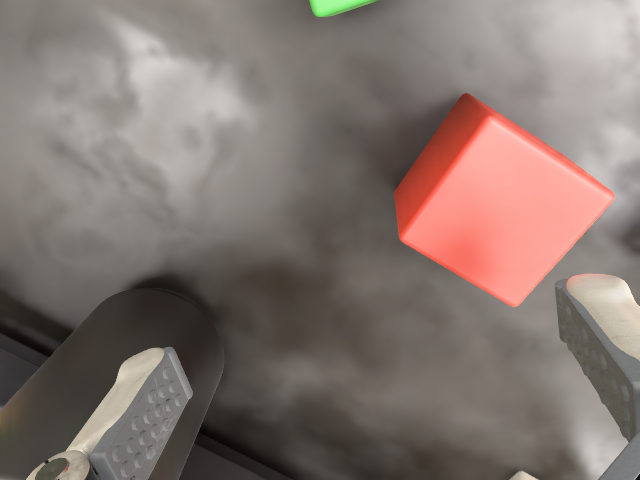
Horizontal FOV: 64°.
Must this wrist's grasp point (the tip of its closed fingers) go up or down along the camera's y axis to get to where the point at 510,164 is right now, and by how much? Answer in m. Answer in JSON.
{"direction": "up", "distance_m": 0.045}

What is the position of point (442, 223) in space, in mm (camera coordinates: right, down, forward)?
(36, -5, 150)

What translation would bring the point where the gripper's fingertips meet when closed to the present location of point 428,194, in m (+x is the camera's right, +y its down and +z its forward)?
(0.022, -0.037, 0.022)

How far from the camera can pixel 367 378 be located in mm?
229

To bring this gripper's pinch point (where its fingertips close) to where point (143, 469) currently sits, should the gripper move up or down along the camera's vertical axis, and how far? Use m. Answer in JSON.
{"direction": "down", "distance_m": 0.025}

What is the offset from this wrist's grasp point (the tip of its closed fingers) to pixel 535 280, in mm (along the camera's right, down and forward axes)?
(55, -12, 28)

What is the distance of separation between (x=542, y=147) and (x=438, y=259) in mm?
42

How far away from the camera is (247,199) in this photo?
7.87 inches

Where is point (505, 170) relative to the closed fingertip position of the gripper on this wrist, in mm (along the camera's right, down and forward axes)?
(42, -43, 15)

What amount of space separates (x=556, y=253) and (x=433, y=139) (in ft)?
0.184

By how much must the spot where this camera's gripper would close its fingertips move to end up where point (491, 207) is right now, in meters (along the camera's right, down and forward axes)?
(0.039, -0.033, 0.020)

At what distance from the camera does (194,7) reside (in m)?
0.174

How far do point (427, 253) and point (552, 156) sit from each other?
4.3cm

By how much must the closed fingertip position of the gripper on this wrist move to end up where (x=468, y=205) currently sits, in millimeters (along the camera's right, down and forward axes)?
(33, -34, 20)

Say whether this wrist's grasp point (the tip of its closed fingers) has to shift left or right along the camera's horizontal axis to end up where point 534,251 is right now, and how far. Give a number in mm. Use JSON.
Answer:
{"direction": "right", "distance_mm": 53}

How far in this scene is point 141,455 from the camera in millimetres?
110

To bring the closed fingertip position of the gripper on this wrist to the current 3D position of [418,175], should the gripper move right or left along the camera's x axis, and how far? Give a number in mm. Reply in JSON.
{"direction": "right", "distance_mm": 23}

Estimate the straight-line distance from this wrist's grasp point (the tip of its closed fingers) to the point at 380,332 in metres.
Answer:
0.094

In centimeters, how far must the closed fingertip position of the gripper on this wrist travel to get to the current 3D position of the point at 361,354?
10.1

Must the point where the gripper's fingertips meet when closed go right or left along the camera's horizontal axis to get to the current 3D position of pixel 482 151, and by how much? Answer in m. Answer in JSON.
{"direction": "right", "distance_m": 0.035}
